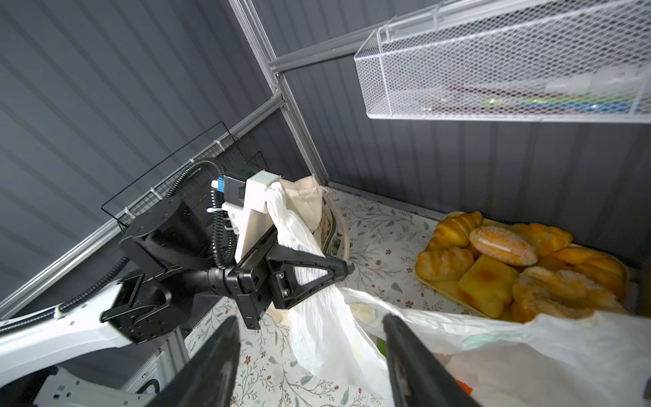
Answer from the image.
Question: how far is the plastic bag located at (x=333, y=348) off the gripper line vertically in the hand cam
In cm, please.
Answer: Around 15.6 cm down, I think.

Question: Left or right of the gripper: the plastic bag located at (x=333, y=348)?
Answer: For the plastic bag located at (x=333, y=348), it's right.

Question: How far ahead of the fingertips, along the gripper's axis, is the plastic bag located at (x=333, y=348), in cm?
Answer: Looks like 8.8 cm.

